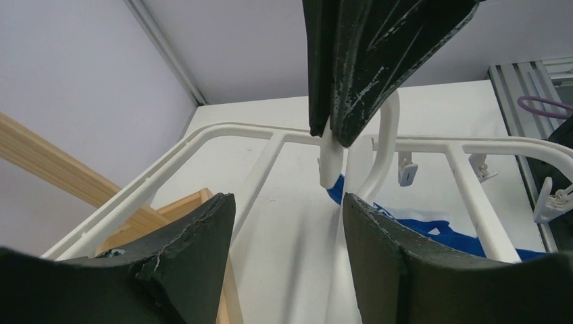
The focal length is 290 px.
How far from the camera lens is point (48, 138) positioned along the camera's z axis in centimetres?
48.5

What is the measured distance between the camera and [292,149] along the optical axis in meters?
0.639

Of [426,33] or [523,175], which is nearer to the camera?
[426,33]

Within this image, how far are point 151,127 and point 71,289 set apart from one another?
29.23 inches

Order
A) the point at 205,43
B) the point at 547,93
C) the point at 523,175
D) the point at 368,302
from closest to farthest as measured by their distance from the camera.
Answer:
the point at 368,302 → the point at 523,175 → the point at 547,93 → the point at 205,43

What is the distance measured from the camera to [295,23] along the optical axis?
646 mm

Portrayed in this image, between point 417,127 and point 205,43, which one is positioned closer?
point 417,127

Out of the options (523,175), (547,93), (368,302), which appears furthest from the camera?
(547,93)

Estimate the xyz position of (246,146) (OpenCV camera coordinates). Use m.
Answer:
(-0.105, -0.070, 0.694)

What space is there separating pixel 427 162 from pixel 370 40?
47.8 cm

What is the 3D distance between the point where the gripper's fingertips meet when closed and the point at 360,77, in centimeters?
7.2

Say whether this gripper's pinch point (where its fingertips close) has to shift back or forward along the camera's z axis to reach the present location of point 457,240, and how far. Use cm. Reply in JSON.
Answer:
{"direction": "forward", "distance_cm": 28.5}

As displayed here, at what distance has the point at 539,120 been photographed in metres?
0.530

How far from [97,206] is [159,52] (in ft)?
1.471

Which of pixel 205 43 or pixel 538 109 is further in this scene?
pixel 205 43

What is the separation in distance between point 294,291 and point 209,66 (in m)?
0.615

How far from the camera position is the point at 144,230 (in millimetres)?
572

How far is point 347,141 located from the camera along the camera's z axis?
0.415ft

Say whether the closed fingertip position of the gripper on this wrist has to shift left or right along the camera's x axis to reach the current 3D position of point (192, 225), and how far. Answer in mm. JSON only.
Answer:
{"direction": "left", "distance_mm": 32}

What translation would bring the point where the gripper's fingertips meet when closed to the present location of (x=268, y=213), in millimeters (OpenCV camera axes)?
(-41, 52, 415)

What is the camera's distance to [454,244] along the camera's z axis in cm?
43.4

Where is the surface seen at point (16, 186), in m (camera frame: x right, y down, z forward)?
(-0.418, 0.012, 0.449)

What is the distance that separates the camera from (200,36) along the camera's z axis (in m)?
0.713

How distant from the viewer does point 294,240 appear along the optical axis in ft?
1.697

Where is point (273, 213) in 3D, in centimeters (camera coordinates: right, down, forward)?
(-3.2, 7.0, 56.1)

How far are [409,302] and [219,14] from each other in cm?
73.4

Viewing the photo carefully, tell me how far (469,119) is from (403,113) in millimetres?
121
